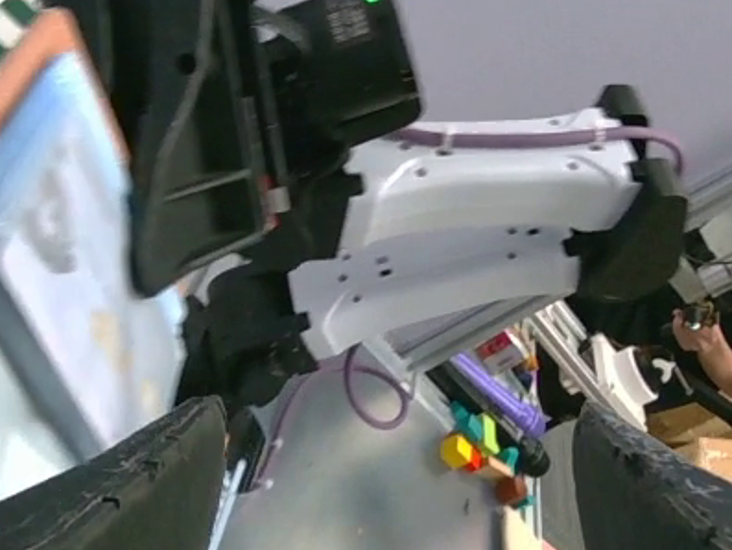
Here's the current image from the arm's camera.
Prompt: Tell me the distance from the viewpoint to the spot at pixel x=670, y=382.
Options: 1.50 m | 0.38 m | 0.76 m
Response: 1.50 m

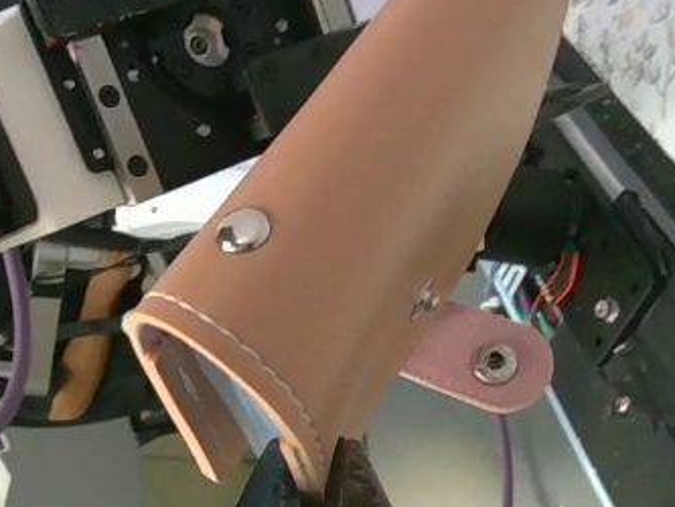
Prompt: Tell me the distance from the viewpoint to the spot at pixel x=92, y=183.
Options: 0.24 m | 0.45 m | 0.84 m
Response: 0.24 m

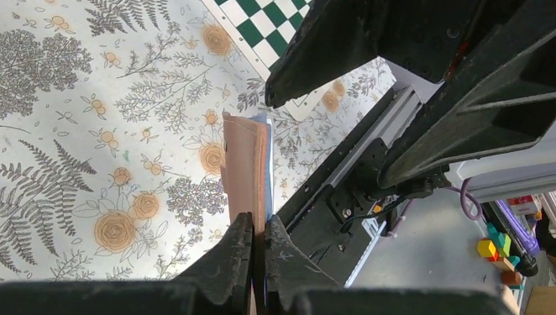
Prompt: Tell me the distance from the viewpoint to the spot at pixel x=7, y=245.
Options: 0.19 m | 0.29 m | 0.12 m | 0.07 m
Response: 0.29 m

